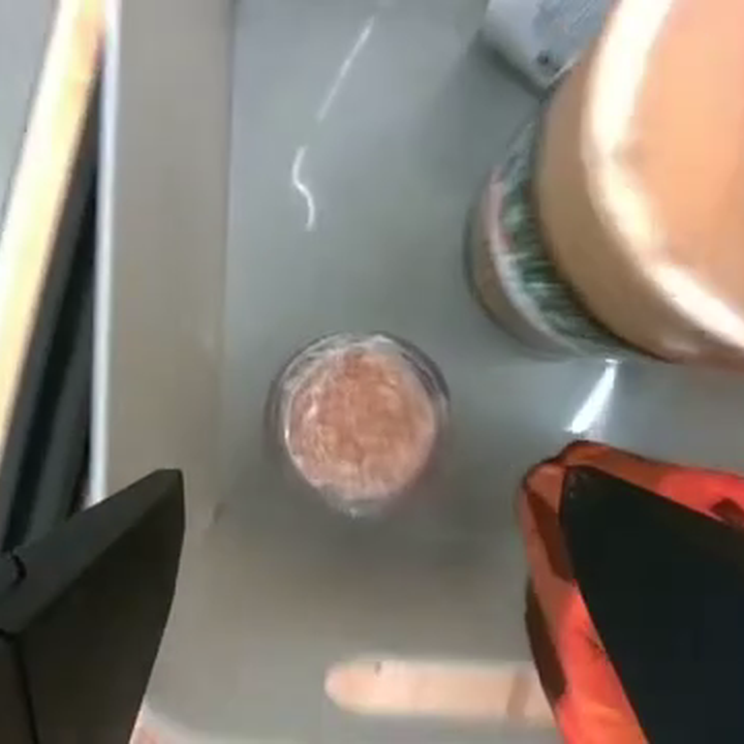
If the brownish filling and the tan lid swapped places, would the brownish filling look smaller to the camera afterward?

no

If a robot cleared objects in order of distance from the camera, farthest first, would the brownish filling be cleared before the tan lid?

yes

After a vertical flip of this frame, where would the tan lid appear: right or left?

right

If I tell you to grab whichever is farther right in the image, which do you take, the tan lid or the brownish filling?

the tan lid

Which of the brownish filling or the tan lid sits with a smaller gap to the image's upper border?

the tan lid

